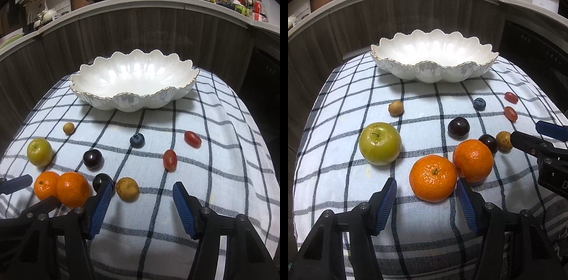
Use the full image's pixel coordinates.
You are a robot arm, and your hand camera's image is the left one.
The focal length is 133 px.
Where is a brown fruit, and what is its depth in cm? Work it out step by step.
Position in the image: (127, 189)
Opposite edges: (117, 193), (138, 185)
Size in pixels = √((138 − 117)² + (193 − 185)²) = 22 px
True size ≈ 2.5 cm
Distance = focal length × true size ÷ size in pixels = 133 × 2.5 ÷ 22 = 15.1 cm
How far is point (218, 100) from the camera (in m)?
0.247
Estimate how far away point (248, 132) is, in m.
0.194
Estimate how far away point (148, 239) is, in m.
0.122
